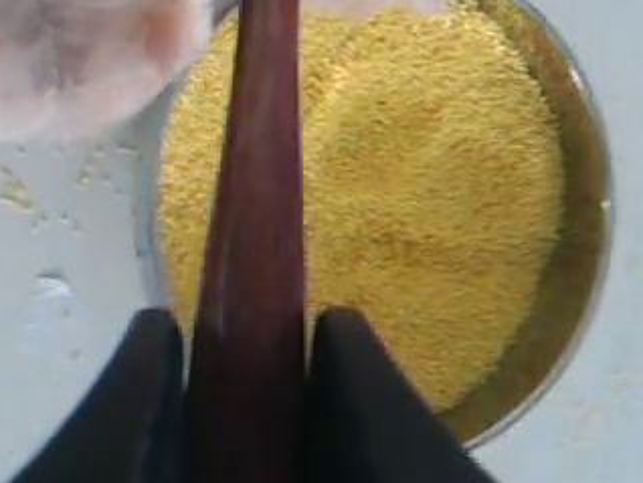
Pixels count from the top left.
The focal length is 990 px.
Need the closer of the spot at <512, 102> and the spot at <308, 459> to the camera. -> The spot at <308, 459>
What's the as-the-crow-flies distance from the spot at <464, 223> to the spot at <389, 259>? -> 2.6 centimetres
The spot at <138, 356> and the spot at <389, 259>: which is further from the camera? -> The spot at <389, 259>
